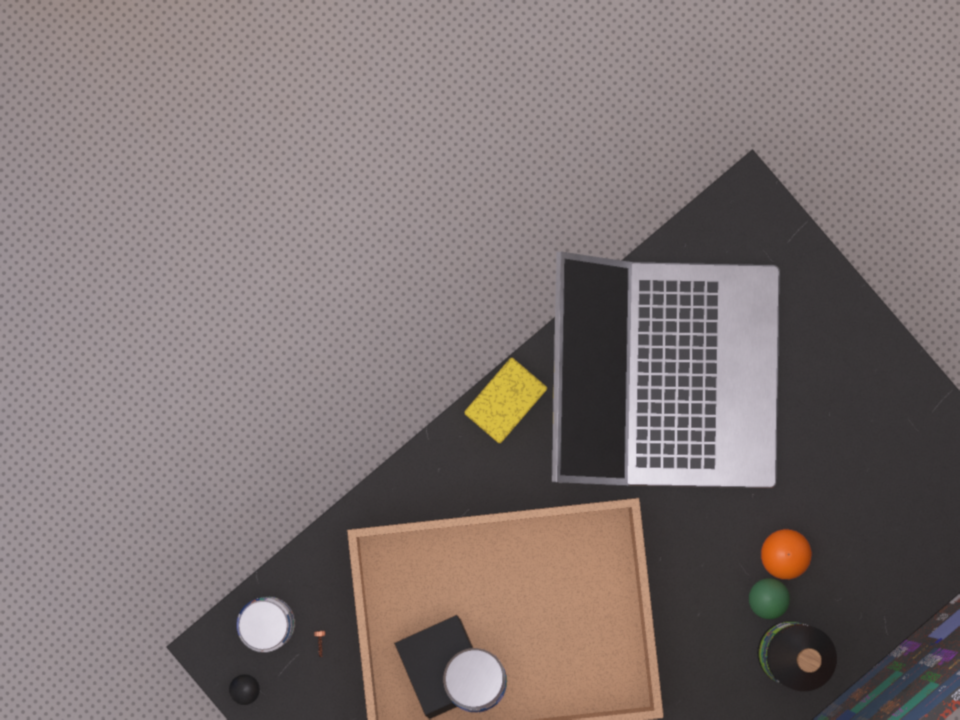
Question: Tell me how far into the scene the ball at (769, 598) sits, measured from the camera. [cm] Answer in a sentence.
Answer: It's 488 centimeters away.

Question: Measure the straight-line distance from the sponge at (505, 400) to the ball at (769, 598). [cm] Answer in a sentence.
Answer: They're about 46 centimeters apart.

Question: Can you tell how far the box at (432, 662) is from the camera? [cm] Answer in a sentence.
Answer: I'd estimate 486 centimeters.

